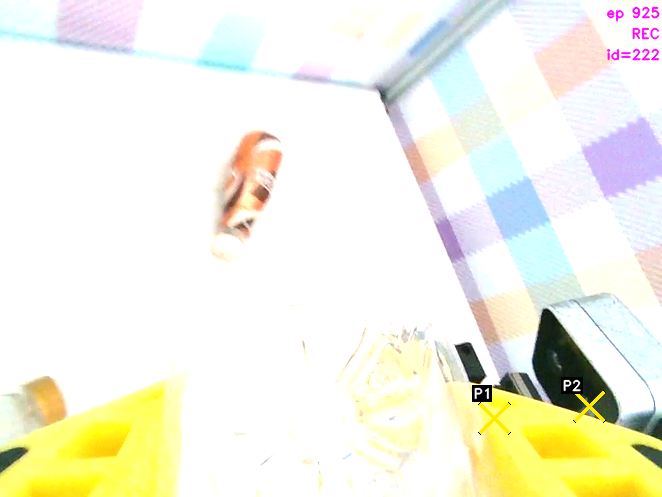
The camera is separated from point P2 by 13 cm.
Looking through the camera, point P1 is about 7 cm away.
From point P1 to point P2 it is 8 cm.
